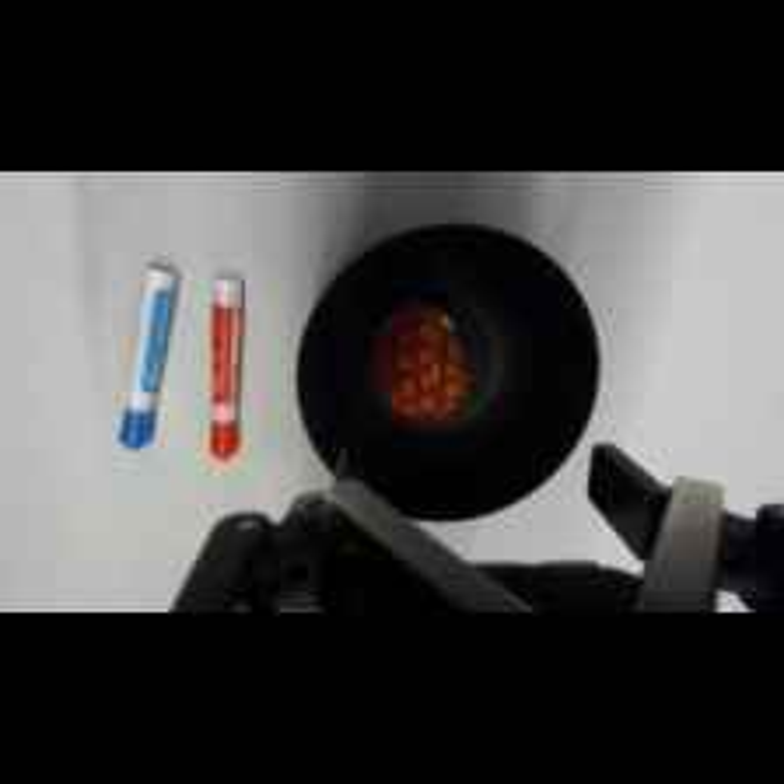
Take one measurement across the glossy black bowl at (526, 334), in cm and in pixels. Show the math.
Physical size ~ 17.1 cm
Opposite edges: (325, 291), (572, 444)
Size in pixels = sqrt((572 - 325)**2 + (444 - 291)**2) = 291 px
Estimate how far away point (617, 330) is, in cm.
30.3
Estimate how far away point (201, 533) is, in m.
0.317
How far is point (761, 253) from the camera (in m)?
0.298
